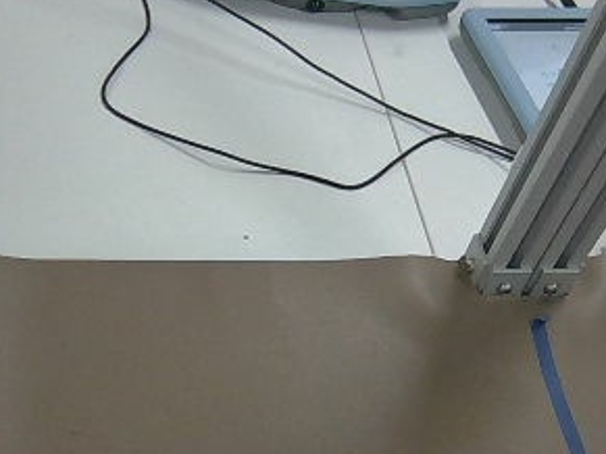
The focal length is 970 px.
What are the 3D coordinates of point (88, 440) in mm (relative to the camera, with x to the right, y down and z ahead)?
(-109, 108, 482)

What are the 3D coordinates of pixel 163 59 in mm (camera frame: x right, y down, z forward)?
(-123, -147, 872)

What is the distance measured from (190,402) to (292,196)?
12.00 inches

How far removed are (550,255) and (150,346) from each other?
244 mm

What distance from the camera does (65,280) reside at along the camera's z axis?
1.799 feet

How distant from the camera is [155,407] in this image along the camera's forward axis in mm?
504

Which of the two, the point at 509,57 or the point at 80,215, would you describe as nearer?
the point at 80,215

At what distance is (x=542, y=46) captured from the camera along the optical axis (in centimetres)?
95.1

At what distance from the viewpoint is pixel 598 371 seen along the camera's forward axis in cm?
58.2

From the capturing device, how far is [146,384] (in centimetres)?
51.3

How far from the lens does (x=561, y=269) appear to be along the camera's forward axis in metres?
0.596

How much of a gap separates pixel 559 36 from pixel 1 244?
577mm

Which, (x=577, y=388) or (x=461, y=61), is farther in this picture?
(x=461, y=61)

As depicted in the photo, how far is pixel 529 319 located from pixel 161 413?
0.786 ft

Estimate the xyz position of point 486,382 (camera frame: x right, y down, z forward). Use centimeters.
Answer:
(10.7, 9.1, 55.8)

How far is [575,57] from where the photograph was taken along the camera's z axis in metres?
0.499

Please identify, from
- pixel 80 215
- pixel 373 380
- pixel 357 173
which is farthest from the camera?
pixel 357 173

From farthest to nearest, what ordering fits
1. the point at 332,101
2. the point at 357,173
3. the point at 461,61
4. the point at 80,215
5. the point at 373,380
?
the point at 461,61 → the point at 332,101 → the point at 357,173 → the point at 80,215 → the point at 373,380

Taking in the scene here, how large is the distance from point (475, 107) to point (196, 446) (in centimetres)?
52.5

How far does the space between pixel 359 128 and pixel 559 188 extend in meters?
0.341

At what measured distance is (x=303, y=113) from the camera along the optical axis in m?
0.859

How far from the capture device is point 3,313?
0.524m

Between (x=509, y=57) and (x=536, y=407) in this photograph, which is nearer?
(x=536, y=407)
